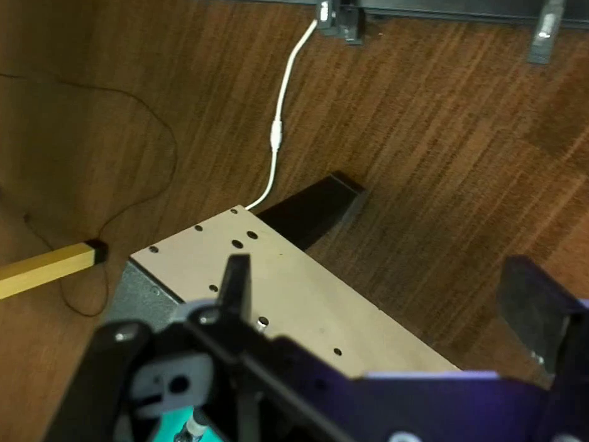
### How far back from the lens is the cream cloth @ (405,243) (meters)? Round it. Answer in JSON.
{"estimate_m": null}

